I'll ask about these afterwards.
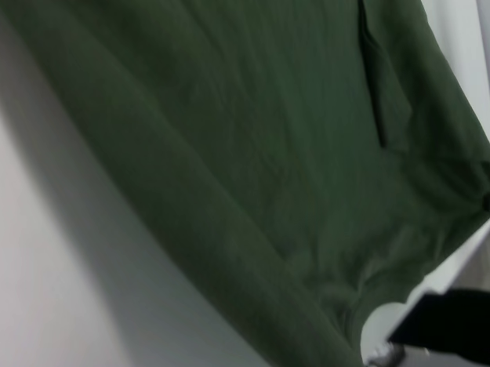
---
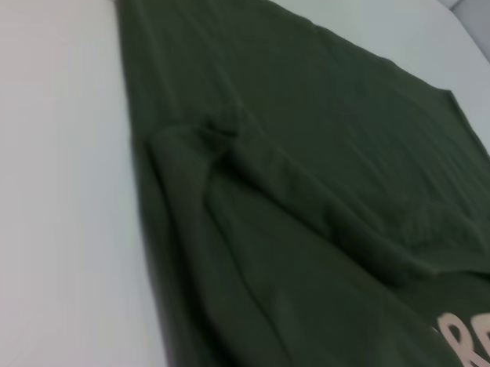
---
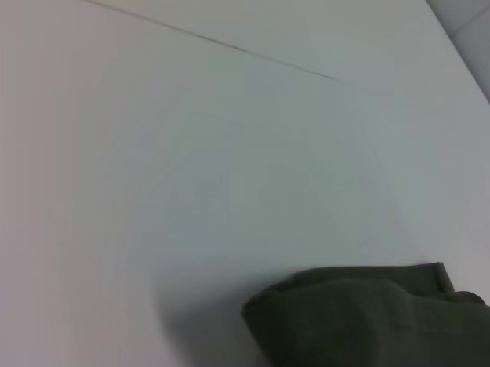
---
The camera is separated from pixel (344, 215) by 33.7 cm.
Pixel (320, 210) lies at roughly 32.3 cm from the camera.
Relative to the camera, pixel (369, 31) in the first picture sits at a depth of 39.3 cm.
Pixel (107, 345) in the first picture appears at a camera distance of 18.3 cm.
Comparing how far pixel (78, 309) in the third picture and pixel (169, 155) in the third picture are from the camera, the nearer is pixel (78, 309) in the third picture.
